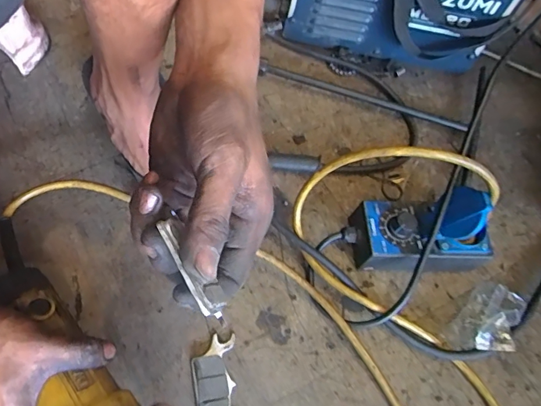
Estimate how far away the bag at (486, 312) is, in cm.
41.4
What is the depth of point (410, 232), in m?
0.39
